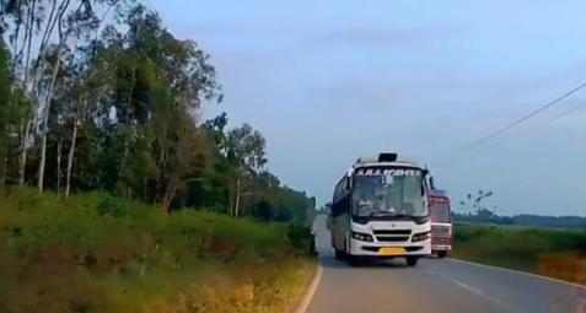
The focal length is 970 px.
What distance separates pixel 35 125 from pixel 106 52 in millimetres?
2528

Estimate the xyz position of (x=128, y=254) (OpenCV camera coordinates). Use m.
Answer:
(-2.71, 1.62, 16.01)

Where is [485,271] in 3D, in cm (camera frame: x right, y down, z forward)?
(627, 375, 3128)

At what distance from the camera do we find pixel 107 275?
13.7 metres

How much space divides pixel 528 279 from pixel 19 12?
50.3ft

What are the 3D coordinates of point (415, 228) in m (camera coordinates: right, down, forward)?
(3.90, 2.30, 30.62)

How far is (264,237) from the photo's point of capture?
3103cm

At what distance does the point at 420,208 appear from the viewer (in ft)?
101

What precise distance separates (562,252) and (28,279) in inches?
1243

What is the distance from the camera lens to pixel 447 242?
149 ft

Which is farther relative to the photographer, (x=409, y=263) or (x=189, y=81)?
(x=409, y=263)

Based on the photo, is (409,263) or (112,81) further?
(409,263)

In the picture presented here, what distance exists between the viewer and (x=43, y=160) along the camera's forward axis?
80.5ft

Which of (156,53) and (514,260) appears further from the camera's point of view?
(514,260)

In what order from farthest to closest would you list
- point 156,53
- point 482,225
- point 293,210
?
1. point 482,225
2. point 293,210
3. point 156,53

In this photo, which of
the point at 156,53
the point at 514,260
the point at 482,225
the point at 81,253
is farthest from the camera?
the point at 482,225

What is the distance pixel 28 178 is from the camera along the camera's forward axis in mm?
24120

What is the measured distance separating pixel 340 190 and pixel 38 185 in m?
15.4

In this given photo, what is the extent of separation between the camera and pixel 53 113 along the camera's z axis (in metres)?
26.1

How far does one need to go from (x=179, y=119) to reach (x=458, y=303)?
9.06 m

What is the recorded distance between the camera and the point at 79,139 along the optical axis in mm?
27422

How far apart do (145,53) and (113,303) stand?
1234 centimetres

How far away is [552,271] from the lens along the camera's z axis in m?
31.9
